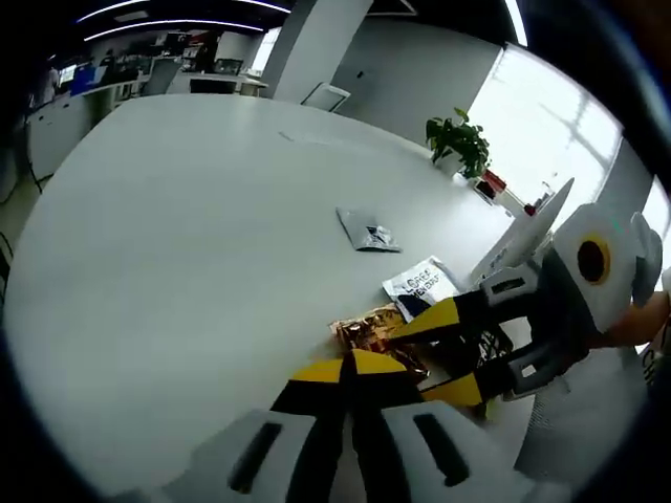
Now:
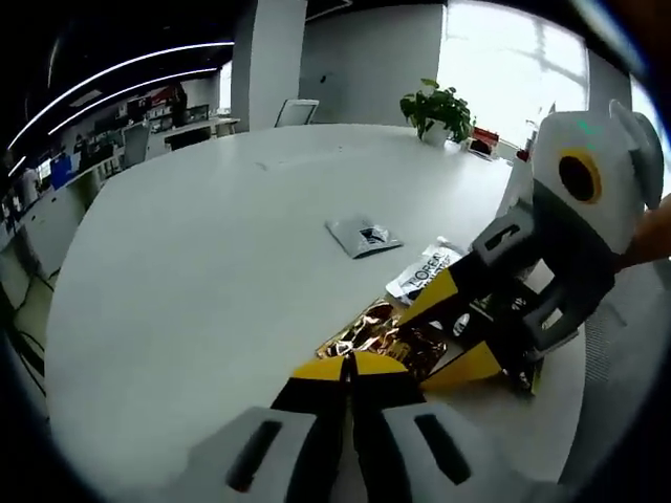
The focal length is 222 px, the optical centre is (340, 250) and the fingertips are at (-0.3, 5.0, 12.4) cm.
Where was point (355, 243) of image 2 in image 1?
[361, 237]
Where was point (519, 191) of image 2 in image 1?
[517, 241]
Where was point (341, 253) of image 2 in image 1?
[345, 241]
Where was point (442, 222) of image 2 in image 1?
[438, 244]
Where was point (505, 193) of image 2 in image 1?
[503, 238]
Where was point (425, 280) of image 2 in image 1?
[415, 288]
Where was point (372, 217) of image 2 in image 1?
[379, 218]
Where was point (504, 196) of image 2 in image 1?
[499, 242]
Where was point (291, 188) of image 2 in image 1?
[310, 167]
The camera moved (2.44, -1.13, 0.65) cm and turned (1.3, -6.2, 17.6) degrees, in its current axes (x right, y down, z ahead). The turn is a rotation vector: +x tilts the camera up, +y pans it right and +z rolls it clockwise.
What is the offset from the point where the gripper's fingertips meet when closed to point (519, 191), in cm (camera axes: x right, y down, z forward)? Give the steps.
In image 1: (517, 241)
Lens distortion: noticeable, but triangulation still works here
Corrected for the turn = (517, 241) rotated by (-1.3, 6.2, -17.6) degrees = (547, 183)
Disparity in x = 547 - 519 = 28 px
Pixels from centre = 547 - 340 = 207 px
Depth = (focal length * move right - pixels from centre * move ahead) / disparity = (222 * 2.44 - 207 * 0.65) / 28 = (541.68 - 134.55) / 28 = 407.13 / 28 = 14.5 cm
Right of the camera: about 16.1 cm
Down from the camera: about -5.4 cm
Offset = (right, down, depth) - fingertips = (16.1, -5.4, 14.5) - (-0.3, 5.0, 12.4) = (16.4, -10.4, 2.1) cm
Between the fingers? no
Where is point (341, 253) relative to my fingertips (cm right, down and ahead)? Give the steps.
In image 1: (345, 241)
Lens distortion: small
Corrected for the turn = (345, 241) rotated by (-1.3, 6.2, -17.6) degrees = (367, 241)
Disparity in x = 367 - 341 = 26 px
Pixels from centre = 367 - 340 = 27 px
Depth = (focal length * move right - pixels from centre * move ahead) / disparity = (222 * 2.44 - 27 * 0.65) / 26 = (541.68 - 17.55) / 26 = 524.13 / 26 = 20.2 cm
Right of the camera = (x - centre x) * depth / focal length = (341 - 340) * 20.2 / 222 = 0.1 cm
Down from the camera = (y - centre y) * depth / focal length = (253 - 250) * 20.2 / 222 = 0.3 cm
Offset = (right, down, depth) - fingertips = (0.1, 0.3, 20.2) - (-0.3, 5.0, 12.4) = (0.4, -4.7, 7.8) cm
Between the fingers? no
